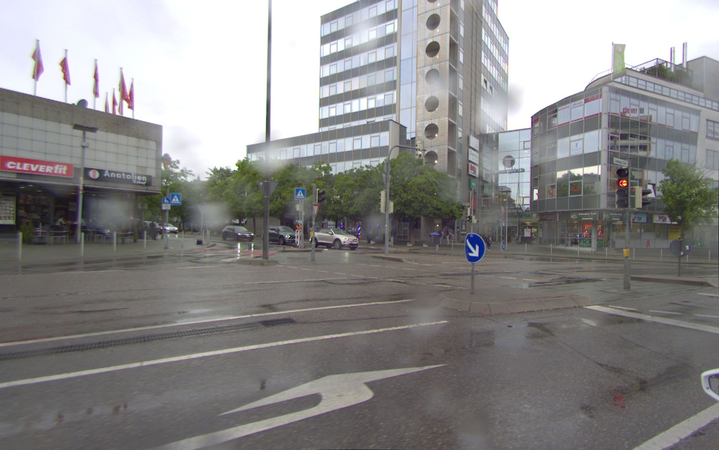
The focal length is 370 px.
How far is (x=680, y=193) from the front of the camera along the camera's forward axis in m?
36.3

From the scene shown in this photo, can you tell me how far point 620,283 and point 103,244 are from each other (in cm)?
2201

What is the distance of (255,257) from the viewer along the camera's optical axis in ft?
44.9

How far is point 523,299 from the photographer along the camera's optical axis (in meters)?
7.10

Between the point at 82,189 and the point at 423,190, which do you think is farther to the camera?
the point at 423,190

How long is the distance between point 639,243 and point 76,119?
2139 inches

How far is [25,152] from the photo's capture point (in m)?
20.4

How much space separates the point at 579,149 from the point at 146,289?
42906 mm

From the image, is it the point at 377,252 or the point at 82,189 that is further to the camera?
the point at 82,189

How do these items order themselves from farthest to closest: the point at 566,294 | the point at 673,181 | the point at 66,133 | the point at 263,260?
the point at 673,181 > the point at 66,133 > the point at 263,260 > the point at 566,294

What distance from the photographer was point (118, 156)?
79.0 ft

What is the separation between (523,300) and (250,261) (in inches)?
370

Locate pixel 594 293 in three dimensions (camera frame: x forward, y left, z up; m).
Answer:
(8.77, -5.51, -1.50)

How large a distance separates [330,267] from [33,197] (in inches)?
995

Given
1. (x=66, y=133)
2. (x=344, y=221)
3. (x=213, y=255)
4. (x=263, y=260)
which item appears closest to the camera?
(x=263, y=260)

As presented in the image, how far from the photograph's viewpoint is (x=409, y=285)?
31.4ft

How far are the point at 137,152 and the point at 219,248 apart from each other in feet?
35.9

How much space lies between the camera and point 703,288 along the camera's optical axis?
10132 mm

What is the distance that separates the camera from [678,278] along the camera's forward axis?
11728 millimetres

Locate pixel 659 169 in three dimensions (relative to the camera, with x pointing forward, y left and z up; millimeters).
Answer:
(38320, -30854, 5807)

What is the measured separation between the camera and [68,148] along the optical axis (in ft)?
71.9

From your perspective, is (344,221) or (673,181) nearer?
(673,181)

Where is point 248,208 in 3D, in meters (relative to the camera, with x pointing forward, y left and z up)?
(53.79, 16.61, 2.67)
